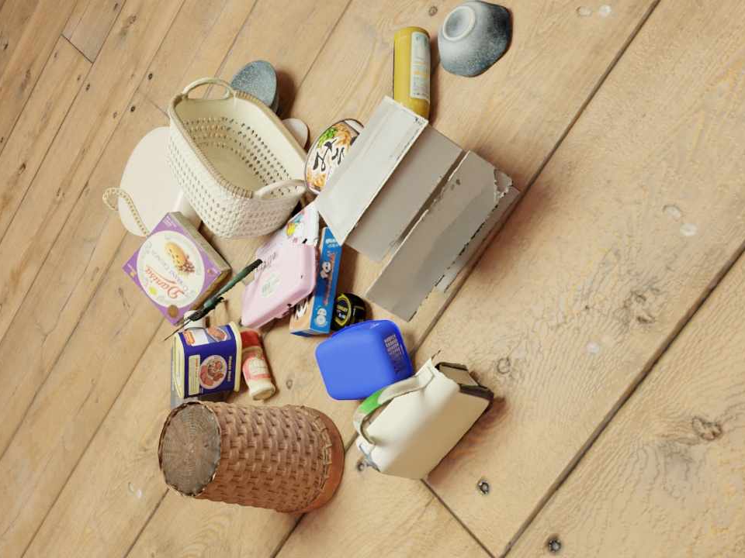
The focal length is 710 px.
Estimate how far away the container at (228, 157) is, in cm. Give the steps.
Edges: (226, 81), (226, 239)
Physical size ≈ 24.6 cm
Apparent size = 239 - 81 = 158 px
Distance from the camera = focal length * physical size / apparent size = 710 * 24.6 / 158 = 110.5 cm
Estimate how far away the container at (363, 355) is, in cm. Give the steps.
Edges: (321, 375), (405, 345)
Physical size ≈ 11.7 cm
Apparent size = sqrt((405 - 321)^2 + (375 - 345)^2) = 89 px
Distance from the camera = focal length * physical size / apparent size = 710 * 11.7 / 89 = 93.3 cm
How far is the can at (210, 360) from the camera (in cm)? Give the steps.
Edges: (204, 327), (204, 395)
Physical size ≈ 10.4 cm
Apparent size = 395 - 327 = 68 px
Distance from the camera = focal length * physical size / apparent size = 710 * 10.4 / 68 = 108.6 cm
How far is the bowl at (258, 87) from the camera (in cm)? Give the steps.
Edges: (230, 81), (278, 109)
Physical size ≈ 9.7 cm
Apparent size = sqrt((278 - 230)^2 + (109 - 81)^2) = 56 px
Distance from the camera = focal length * physical size / apparent size = 710 * 9.7 / 56 = 123.0 cm
